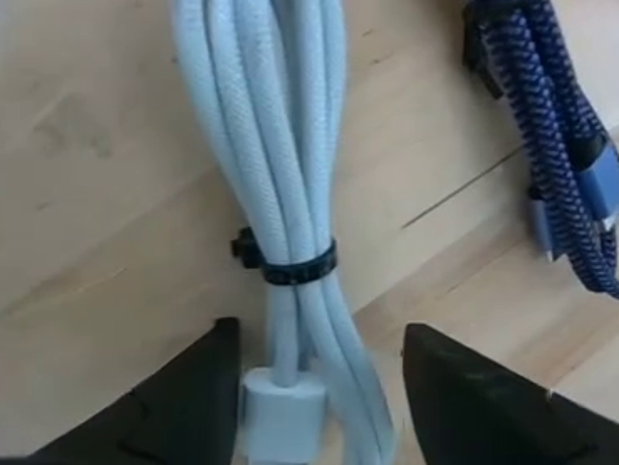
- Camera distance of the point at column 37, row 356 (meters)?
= 0.085
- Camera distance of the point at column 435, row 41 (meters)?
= 0.094
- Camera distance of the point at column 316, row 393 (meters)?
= 0.090
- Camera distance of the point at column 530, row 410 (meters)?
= 0.071
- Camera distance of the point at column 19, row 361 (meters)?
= 0.084
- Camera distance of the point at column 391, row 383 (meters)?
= 0.127
